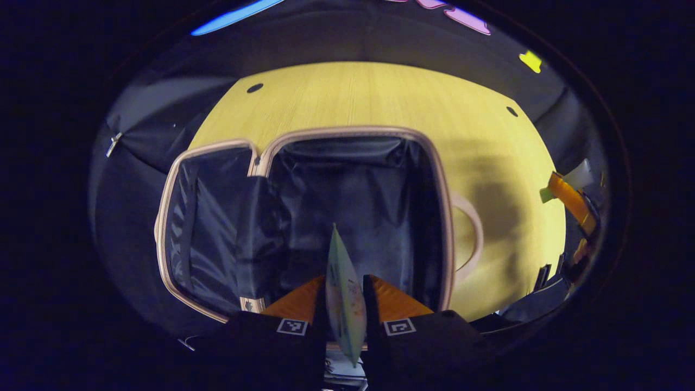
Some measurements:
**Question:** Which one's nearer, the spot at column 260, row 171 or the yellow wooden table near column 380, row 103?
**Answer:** The spot at column 260, row 171

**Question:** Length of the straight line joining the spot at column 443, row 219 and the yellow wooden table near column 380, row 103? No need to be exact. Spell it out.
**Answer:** Twenty-eight centimetres

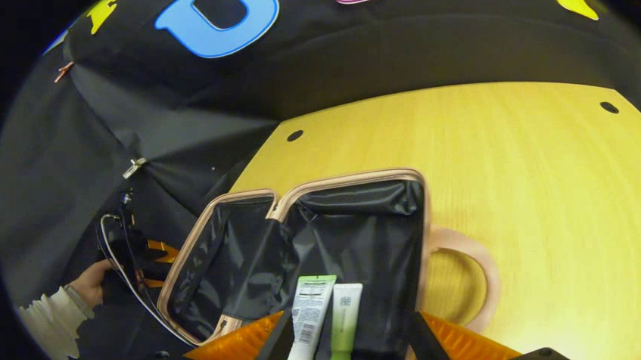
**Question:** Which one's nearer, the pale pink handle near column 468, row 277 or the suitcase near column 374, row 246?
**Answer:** The pale pink handle

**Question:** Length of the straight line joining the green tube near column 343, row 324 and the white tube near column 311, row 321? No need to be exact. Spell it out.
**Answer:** Four centimetres

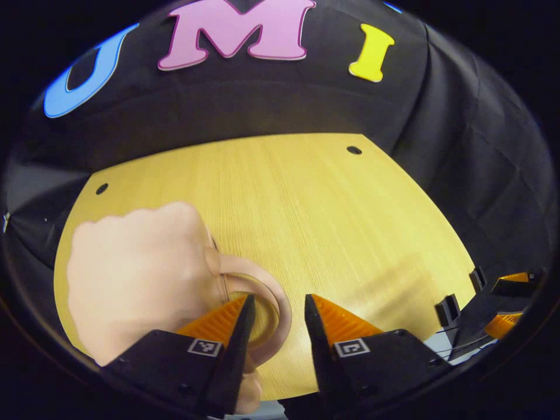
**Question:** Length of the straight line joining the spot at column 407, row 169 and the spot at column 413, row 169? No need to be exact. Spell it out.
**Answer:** Three centimetres

